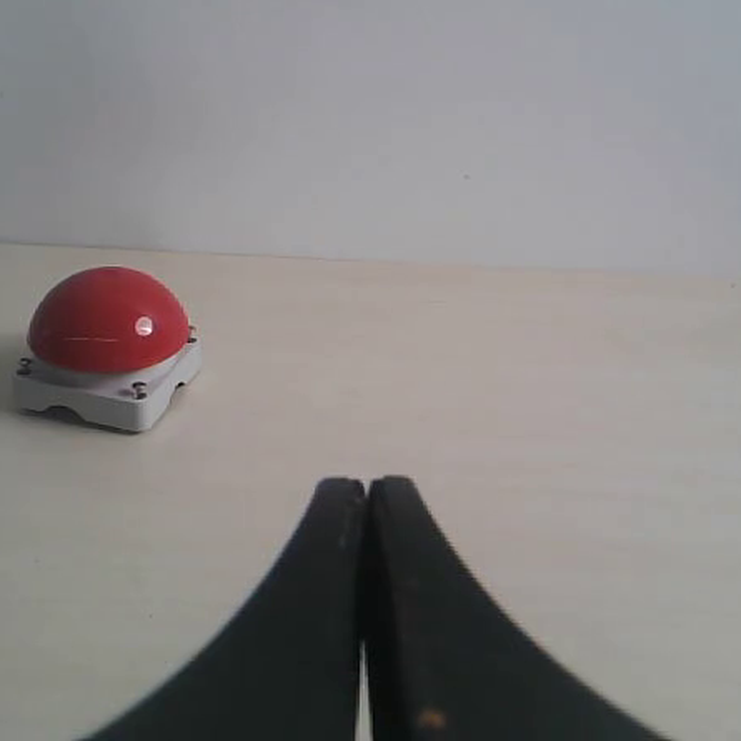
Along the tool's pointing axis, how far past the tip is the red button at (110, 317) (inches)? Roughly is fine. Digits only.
13
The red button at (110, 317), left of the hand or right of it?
left
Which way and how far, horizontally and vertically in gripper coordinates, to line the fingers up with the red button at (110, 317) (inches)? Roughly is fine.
5 left / 4 down
